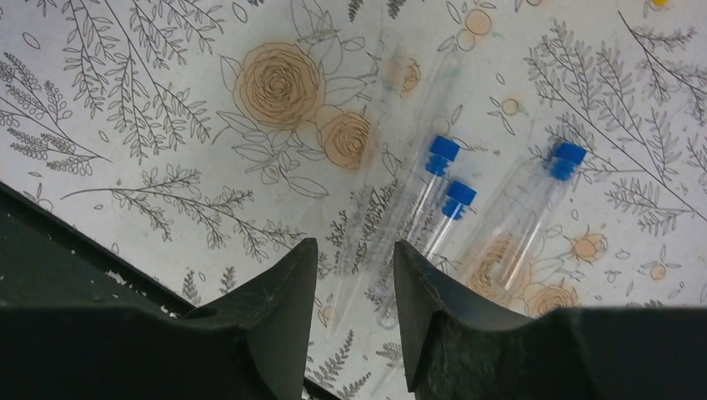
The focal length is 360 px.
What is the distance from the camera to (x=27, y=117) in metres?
0.160

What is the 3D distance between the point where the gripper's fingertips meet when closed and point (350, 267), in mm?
40

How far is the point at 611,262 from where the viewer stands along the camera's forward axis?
0.657ft

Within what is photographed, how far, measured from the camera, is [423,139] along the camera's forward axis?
0.178 m

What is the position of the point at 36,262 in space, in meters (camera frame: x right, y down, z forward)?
(-0.154, 0.028, 0.171)

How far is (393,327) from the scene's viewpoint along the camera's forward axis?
0.642 ft

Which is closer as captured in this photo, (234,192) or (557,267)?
(234,192)

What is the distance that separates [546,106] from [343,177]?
0.109 m

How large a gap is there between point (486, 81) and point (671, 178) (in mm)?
119

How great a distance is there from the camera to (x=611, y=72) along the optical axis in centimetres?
18.0

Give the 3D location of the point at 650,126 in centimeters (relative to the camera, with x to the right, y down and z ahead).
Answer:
(15.4, -4.1, 18.7)

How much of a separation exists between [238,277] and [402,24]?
146 mm

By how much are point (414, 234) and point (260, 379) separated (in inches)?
5.20

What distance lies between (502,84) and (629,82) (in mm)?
68

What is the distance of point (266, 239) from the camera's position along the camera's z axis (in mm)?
180

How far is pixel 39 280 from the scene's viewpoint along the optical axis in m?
0.173

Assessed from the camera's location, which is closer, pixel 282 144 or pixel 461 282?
pixel 282 144

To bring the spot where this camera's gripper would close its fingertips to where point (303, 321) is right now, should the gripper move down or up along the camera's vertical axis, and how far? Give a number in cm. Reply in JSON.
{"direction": "down", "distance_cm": 1.8}

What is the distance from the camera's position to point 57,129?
162 mm

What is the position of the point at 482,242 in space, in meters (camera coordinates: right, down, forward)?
(0.066, 0.020, 0.191)

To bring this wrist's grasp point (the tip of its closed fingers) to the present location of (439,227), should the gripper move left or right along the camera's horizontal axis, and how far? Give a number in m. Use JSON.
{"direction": "right", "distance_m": 0.044}

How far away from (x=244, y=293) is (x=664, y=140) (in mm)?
223

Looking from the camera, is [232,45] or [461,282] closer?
[232,45]

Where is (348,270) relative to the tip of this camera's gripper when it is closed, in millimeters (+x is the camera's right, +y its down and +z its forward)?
(-4, 16, 38)

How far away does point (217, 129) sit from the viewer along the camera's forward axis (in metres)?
0.168
